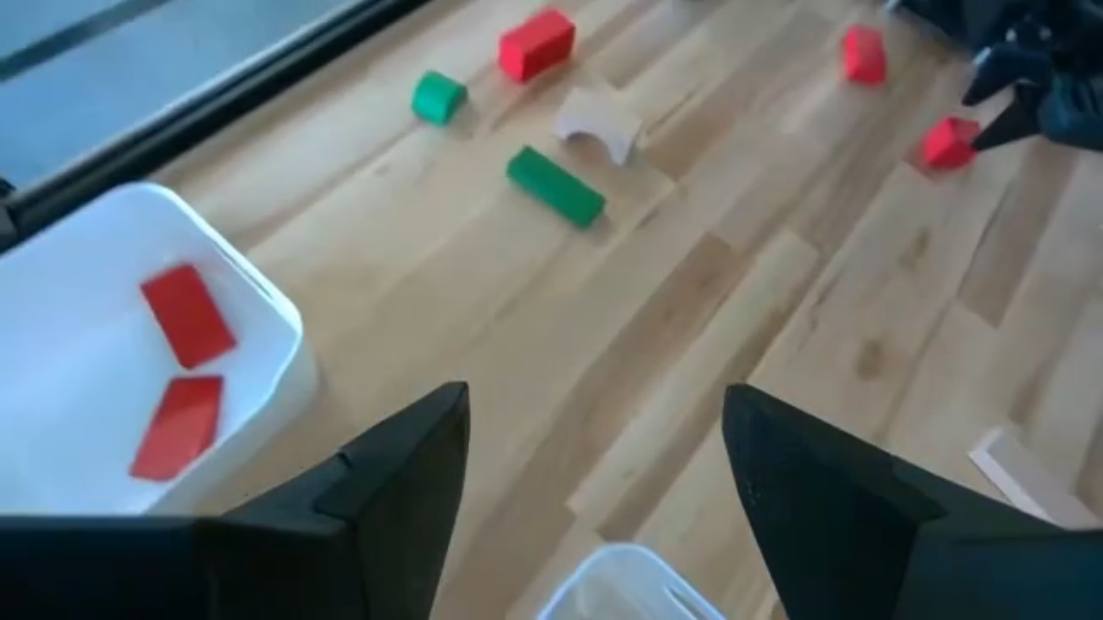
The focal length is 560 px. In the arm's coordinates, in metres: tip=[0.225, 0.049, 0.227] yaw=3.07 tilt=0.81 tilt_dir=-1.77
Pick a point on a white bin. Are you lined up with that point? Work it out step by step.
White bin: at (90, 367)
Where the gripper would land if it went straight down: (518, 528)
Offset right in the picture ≈ -0.260 m
Offset up in the picture ≈ 0.085 m
Picture right, in the arm's axes = (cos(yaw), sin(yaw)) = (cos(3.07), sin(3.07)) = (-0.997, 0.072)
Picture up, in the arm's axes = (-sin(yaw), cos(yaw)) = (-0.072, -0.997)
Move = offset right * picture right + offset up * picture up = -0.260 * (-0.997, 0.072) + 0.085 * (-0.072, -0.997) = (0.253, -0.103) m
Target = tip + move = (0.225, 0.049) + (0.253, -0.103) = (0.478, -0.054) m
Distance to move = sqrt(0.253^2 + (-0.103)^2) = 0.273 m
Lined up (within 0.02 m)? 0.273 >= 0.02, so no
